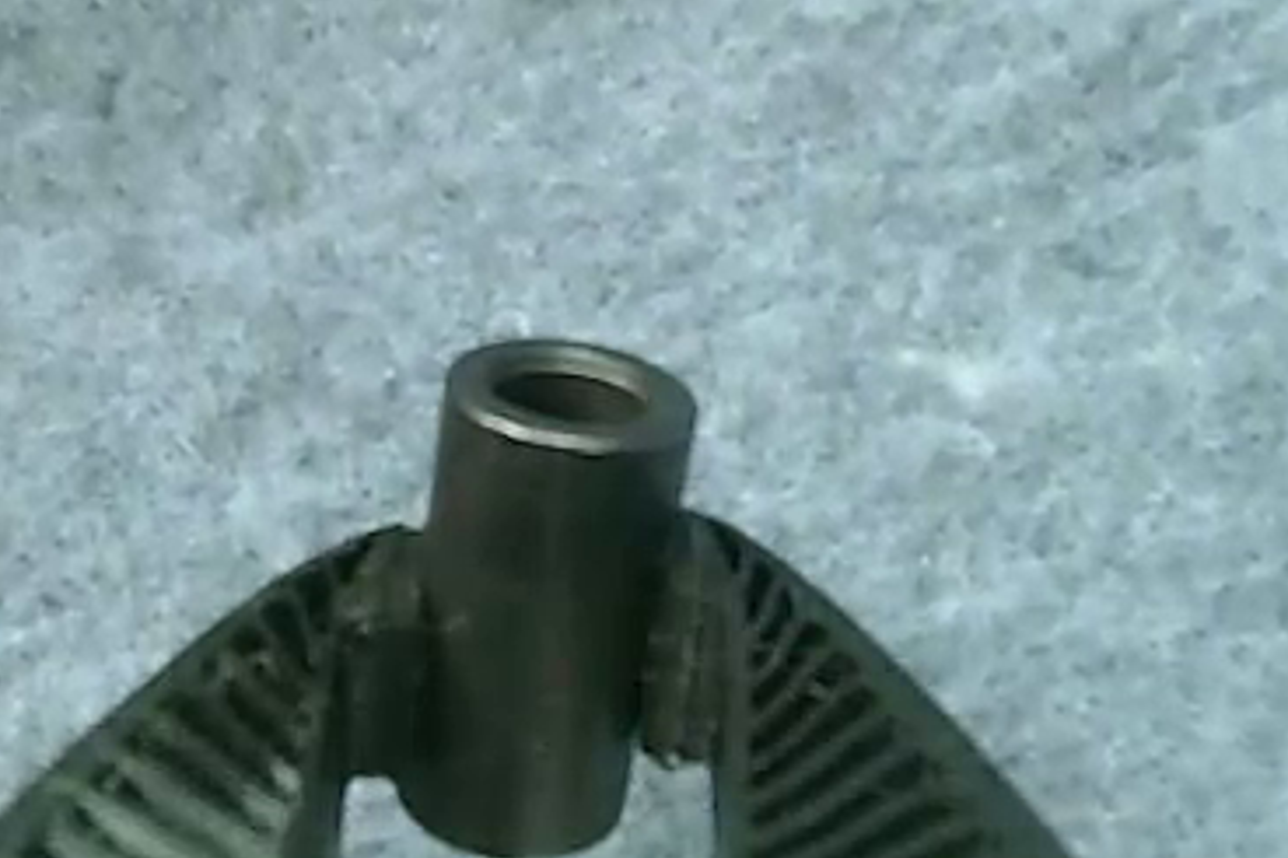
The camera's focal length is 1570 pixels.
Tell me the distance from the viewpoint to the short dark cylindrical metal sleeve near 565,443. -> It's roughly 4.2 inches from the lens.
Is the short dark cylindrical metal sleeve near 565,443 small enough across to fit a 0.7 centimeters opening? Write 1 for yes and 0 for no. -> 0
